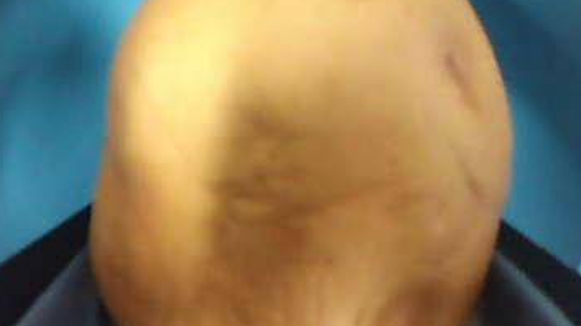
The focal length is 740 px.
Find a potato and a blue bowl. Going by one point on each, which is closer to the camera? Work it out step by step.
Potato: at (303, 181), depth ≈ 7.9 cm
Blue bowl: at (46, 0), depth ≈ 13.8 cm
Comparison: 7.9 < 13.8
Closer to the camera: potato
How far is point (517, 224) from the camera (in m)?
0.15
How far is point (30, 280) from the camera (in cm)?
9.6
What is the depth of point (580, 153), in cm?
14.3
